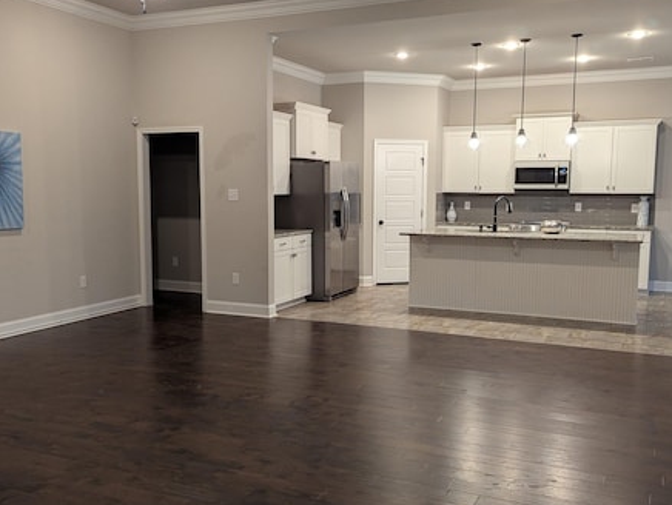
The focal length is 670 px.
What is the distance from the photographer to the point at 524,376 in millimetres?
4668

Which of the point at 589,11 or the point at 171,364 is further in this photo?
the point at 589,11

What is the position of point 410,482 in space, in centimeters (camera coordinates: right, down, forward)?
(34, 104, 296)

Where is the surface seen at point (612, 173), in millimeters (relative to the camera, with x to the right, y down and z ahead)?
(3645, -1042, 8773)

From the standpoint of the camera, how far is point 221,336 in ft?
19.8

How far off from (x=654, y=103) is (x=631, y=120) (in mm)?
382

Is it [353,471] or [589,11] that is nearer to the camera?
[353,471]

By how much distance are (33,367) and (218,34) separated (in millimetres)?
3799

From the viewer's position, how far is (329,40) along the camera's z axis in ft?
23.8

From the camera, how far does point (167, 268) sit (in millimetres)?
8892

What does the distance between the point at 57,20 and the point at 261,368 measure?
4010mm

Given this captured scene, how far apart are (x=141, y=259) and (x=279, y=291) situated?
5.39ft

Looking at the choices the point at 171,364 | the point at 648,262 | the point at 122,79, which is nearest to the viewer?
the point at 171,364

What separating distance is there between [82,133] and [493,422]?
5.06 meters

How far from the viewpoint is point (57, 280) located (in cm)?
651

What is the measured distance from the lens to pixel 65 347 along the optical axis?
5581 mm

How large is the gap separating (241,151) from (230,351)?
2375mm

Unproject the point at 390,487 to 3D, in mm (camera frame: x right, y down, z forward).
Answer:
(243, 1041, 2912)

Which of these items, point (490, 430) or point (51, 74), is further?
point (51, 74)

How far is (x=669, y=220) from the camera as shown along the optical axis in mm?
8742

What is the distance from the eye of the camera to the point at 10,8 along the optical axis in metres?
5.97

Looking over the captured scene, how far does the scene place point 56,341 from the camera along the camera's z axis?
5.81 meters

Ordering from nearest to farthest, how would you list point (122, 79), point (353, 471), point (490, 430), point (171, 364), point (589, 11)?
point (353, 471)
point (490, 430)
point (171, 364)
point (589, 11)
point (122, 79)
